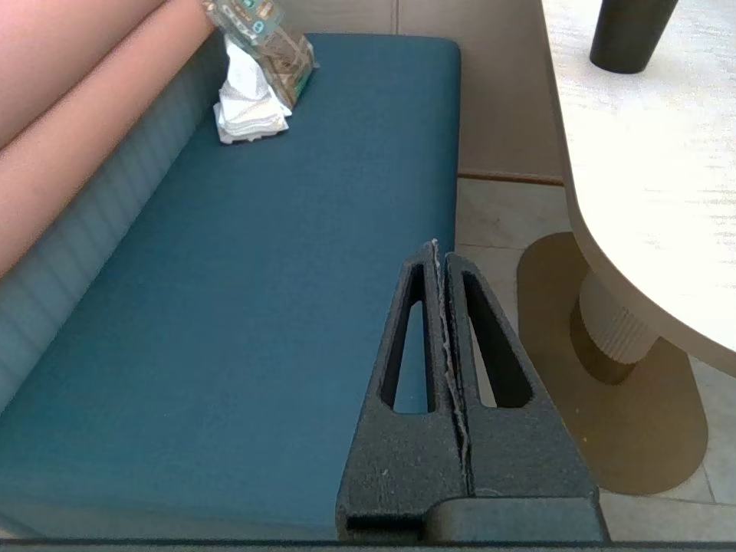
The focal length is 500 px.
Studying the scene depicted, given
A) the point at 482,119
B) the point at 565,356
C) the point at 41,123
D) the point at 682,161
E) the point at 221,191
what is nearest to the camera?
the point at 682,161

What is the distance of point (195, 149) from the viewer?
0.920m

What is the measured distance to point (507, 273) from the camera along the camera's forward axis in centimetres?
130.7

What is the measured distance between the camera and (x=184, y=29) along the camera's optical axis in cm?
80.1

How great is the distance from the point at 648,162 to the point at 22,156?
23.78 inches

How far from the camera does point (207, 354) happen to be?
616 millimetres

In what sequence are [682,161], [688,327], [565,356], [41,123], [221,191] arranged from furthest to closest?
1. [565,356]
2. [221,191]
3. [41,123]
4. [682,161]
5. [688,327]

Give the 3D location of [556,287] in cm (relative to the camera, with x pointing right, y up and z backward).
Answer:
(47.4, -2.9, -123.8)

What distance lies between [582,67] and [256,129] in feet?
1.944

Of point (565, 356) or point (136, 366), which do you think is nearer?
point (136, 366)

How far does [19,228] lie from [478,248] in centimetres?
106.9

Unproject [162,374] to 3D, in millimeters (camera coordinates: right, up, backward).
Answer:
(-240, -115, -598)

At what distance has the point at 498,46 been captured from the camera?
4.305 feet

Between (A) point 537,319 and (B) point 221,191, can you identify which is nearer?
(B) point 221,191

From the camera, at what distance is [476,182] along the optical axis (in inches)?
62.27

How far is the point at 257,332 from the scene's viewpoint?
0.635 meters

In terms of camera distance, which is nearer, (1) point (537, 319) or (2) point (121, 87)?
(2) point (121, 87)

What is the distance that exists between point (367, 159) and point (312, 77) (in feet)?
1.072

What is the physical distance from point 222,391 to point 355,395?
0.152 m

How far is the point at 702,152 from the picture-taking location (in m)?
0.414

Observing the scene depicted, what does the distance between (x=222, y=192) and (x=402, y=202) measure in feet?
0.964

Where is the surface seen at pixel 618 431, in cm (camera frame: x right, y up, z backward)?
(50.6, -31.3, -98.2)

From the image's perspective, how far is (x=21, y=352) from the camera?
58.9cm
